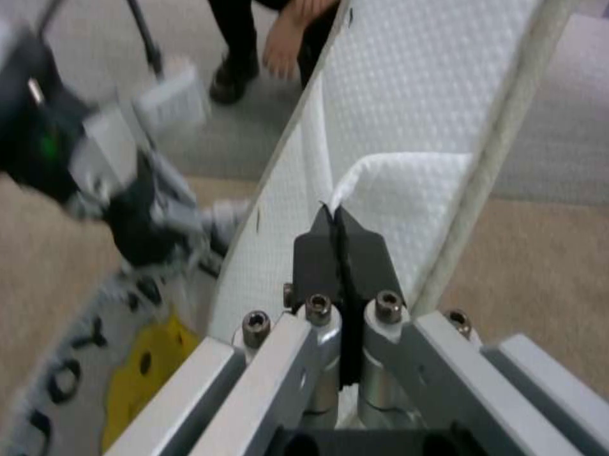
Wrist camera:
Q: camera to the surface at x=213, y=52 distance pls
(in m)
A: 1.089 meters
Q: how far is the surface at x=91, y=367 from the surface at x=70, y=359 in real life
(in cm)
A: 1.6 centimeters
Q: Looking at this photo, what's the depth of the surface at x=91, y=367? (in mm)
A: 185 millimeters
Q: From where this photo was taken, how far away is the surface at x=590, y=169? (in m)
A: 1.116 meters
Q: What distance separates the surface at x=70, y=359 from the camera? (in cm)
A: 17.1 centimeters
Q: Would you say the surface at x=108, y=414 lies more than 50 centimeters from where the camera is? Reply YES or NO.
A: NO
